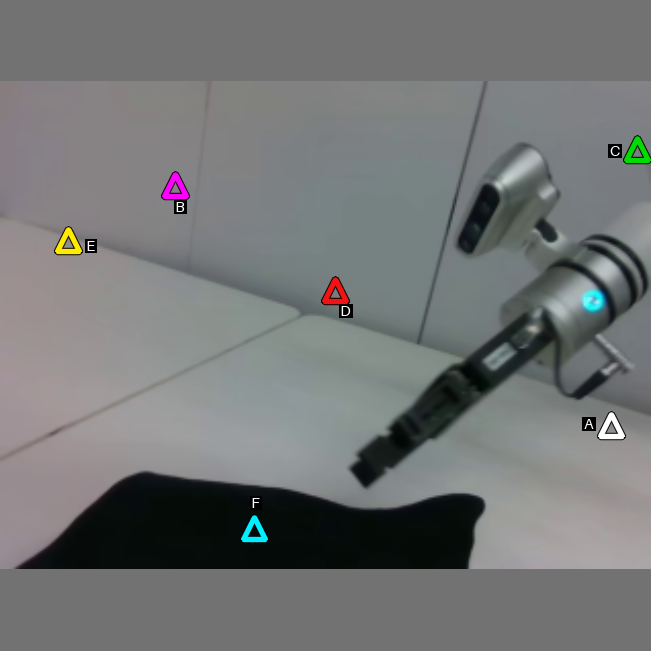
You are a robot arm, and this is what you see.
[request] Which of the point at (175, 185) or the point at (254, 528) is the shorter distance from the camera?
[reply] The point at (254, 528).
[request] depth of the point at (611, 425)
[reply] 71.0cm.
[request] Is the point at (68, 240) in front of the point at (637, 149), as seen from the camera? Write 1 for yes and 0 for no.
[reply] 0
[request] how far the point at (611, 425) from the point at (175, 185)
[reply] 68.8cm.
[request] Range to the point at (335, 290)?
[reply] 91.2cm.
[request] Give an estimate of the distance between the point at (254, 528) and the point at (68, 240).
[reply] 78.3cm.
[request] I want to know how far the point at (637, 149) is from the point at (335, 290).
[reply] 42.2cm.
